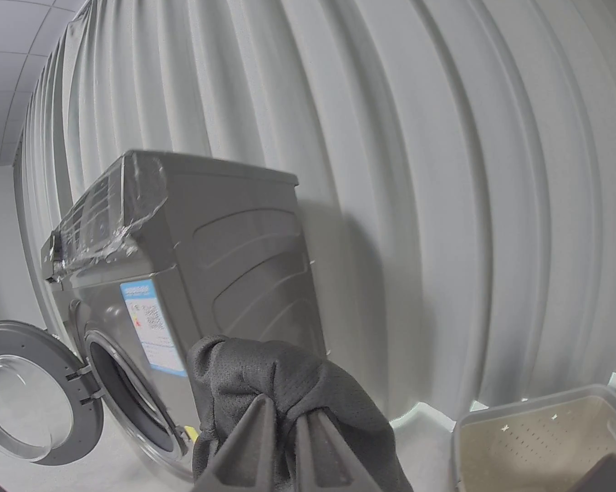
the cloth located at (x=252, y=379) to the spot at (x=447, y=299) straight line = 27.1 in
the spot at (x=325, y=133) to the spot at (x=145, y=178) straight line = 23.3 in
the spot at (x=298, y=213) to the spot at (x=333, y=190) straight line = 8.0 in
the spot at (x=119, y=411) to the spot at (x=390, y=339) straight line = 30.0 in
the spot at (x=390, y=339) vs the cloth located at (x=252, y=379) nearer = the cloth located at (x=252, y=379)
